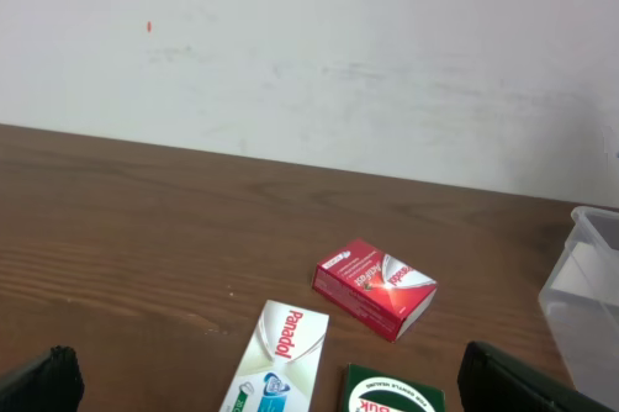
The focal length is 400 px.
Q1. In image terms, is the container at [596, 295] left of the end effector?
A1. no

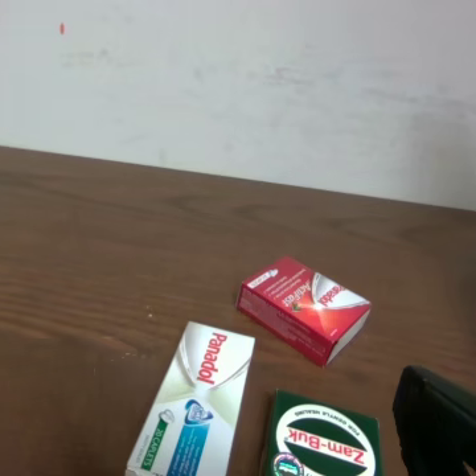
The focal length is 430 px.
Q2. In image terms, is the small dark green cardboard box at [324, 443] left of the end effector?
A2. no

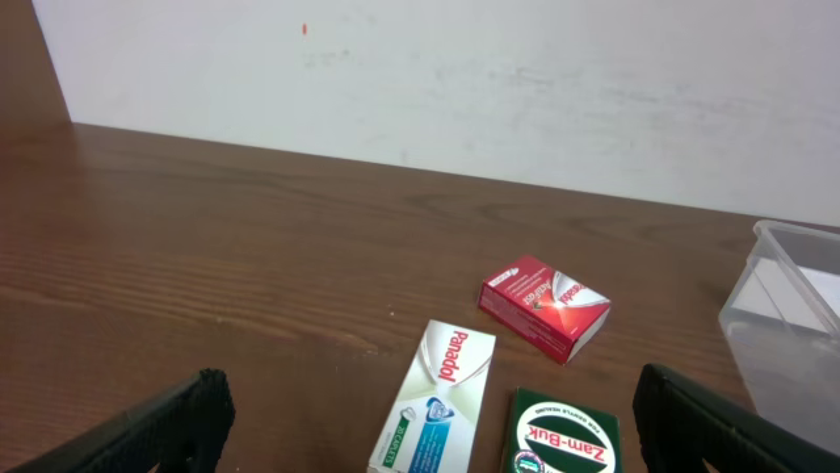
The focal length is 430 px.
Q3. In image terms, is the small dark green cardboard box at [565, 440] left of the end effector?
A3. no

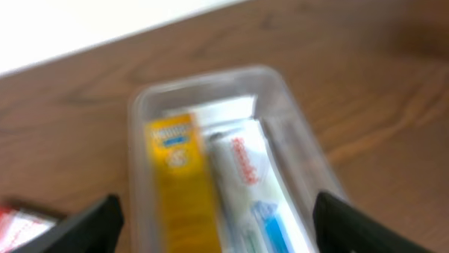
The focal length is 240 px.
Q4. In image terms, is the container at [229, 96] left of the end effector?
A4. no

